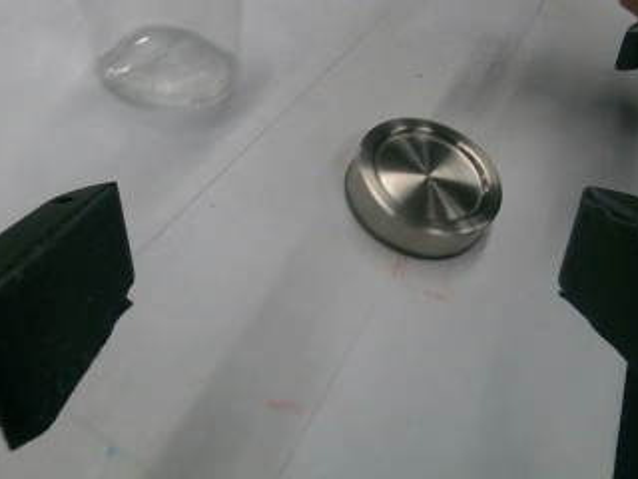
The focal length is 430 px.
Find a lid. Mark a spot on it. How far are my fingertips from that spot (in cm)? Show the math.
Where the fingertips would meet: pixel (338, 220), depth ≈ 10.8 cm
Lid: pixel (423, 186), depth ≈ 20.1 cm
Ahead = object depth − fingertip depth = 20.1 − 10.8 = 9.3 cm
Right of the fingertips ≈ 4.4 cm
Down from the fingertips ≈ -2.0 cm
Straight-line distance = √(ahead² + right² + down²) = √(9.3² + 4.4² + (-2.0)²) = 10.5 cm
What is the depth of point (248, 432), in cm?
14.7
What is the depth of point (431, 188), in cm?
20.1
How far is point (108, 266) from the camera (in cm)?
7.9
